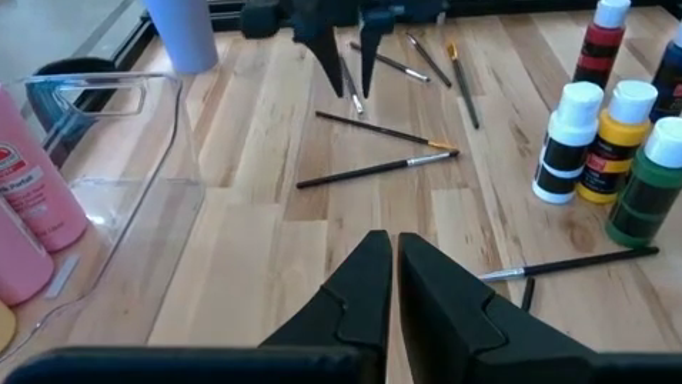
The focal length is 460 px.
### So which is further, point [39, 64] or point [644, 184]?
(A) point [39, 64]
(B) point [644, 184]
(A)

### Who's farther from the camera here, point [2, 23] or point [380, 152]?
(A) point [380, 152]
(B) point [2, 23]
(B)

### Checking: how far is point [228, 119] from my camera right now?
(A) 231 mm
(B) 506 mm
(B)

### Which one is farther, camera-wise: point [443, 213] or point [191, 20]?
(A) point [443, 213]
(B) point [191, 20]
(B)

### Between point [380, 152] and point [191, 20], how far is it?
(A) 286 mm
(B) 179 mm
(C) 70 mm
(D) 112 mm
(A)

